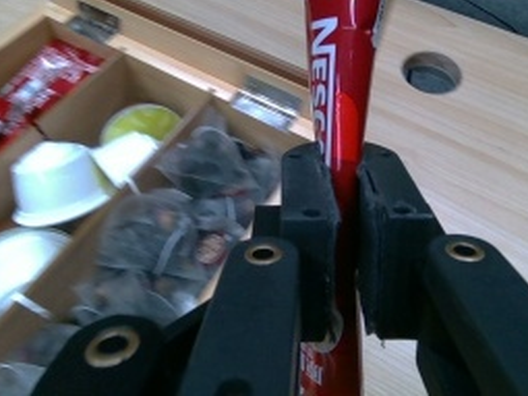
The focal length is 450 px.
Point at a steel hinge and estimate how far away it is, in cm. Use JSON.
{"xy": [266, 102], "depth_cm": 25.5}
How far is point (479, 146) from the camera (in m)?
0.331
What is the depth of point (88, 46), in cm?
29.8
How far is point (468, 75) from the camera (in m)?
0.372
